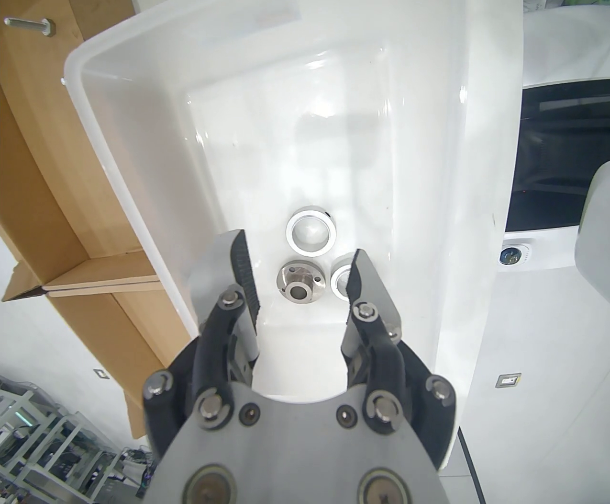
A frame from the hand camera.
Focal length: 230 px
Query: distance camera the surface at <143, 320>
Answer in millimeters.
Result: I'd say 340 millimeters.
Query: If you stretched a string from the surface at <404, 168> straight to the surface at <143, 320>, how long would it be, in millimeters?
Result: 409 millimeters
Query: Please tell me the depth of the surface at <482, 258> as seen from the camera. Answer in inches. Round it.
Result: Estimated at 9 inches.
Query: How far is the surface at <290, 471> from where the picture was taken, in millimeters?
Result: The depth is 48 millimeters.
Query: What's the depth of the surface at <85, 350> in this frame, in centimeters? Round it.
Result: Somewhere near 168 centimeters.
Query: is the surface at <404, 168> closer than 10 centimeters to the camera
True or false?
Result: False
